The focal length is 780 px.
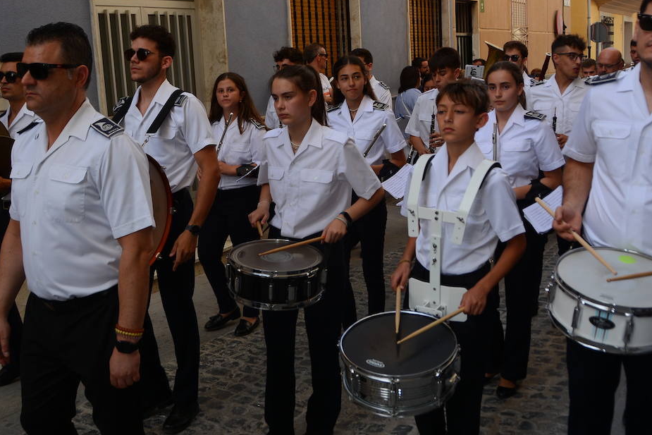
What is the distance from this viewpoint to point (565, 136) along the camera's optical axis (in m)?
6.45

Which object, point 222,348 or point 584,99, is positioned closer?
point 584,99

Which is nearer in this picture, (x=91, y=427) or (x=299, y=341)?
(x=91, y=427)

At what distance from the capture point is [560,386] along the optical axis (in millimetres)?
4570

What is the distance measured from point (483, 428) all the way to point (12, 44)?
13.9ft

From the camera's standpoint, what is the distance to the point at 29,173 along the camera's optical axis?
286 cm

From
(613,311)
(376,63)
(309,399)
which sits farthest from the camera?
(376,63)

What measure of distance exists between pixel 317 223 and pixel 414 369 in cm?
124

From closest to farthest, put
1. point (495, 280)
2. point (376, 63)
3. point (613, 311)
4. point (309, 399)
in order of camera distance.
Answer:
point (613, 311)
point (495, 280)
point (309, 399)
point (376, 63)

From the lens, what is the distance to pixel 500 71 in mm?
4801

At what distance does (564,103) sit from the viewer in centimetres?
660

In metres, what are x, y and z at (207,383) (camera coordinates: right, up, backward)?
(-0.74, -1.03, -4.84)

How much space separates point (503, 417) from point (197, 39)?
5309 mm

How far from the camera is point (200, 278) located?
23.7 ft

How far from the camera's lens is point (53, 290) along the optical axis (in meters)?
2.83

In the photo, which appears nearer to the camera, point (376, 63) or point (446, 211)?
point (446, 211)

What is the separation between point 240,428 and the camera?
4.20 meters

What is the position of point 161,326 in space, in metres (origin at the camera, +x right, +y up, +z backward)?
(-1.26, -0.84, -6.00)

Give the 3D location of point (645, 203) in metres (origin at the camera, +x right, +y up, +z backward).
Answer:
(1.19, 0.05, -2.91)

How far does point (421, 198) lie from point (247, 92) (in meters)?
2.74

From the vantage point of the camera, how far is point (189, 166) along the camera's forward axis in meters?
4.54

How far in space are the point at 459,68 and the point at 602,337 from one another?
4.26m

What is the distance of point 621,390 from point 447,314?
1924mm
